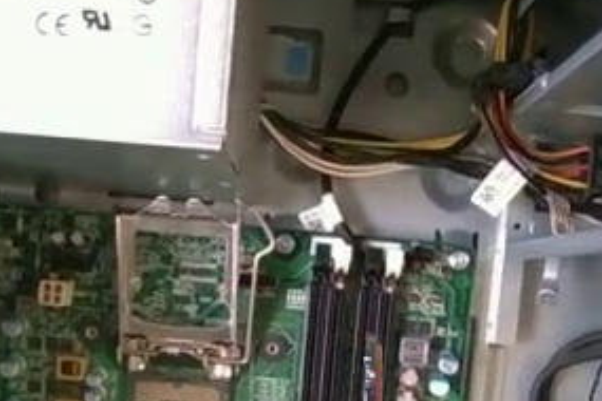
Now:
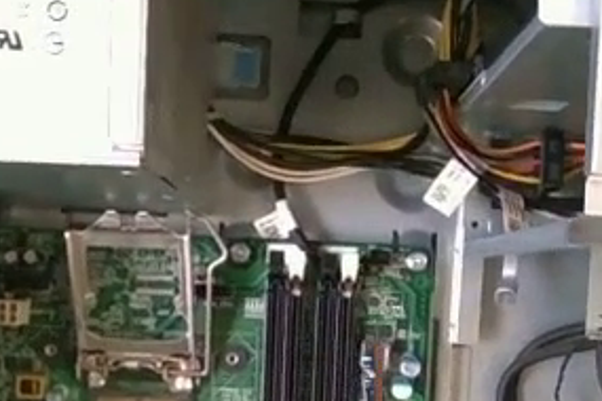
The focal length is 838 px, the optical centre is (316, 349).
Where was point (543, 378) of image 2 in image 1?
[578, 381]
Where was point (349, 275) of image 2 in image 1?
[393, 271]
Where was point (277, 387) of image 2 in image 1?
[316, 379]
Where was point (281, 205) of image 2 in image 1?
[328, 199]
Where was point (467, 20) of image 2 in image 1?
[524, 24]
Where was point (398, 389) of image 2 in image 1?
[435, 385]
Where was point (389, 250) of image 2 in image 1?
[432, 247]
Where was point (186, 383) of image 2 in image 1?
[226, 370]
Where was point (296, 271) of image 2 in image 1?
[342, 264]
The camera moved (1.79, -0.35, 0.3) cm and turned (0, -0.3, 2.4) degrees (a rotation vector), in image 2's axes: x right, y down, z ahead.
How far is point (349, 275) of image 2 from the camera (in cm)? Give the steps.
In image 1: (393, 271)
Lens distortion: small
Without the rotation = (393, 271) rotated by (0, 0.3, -2.4) degrees = (394, 268)
Shift in x = 394 - 349 = 45 px
Pixels from centre = 394 - 316 = 78 px
Depth = (focal length · move right - pixels from centre · move ahead) / shift = (838 · 1.79 - 78 · 0.3) / 45 = (1500.02 - 23.4) / 45 = 1476.62 / 45 = 32.8 cm
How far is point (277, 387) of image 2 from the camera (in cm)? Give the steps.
In image 1: (316, 379)
Lens distortion: small
Without the rotation = (316, 379) rotated by (0, 0.3, -2.4) degrees = (322, 379)
Shift in x = 322 - 277 = 45 px
Pixels from centre = 322 - 316 = 6 px
Depth = (focal length · move right - pixels from centre · move ahead) / shift = (838 · 1.79 - 6 · 0.3) / 45 = (1500.02 - 1.8) / 45 = 1498.22 / 45 = 33.3 cm
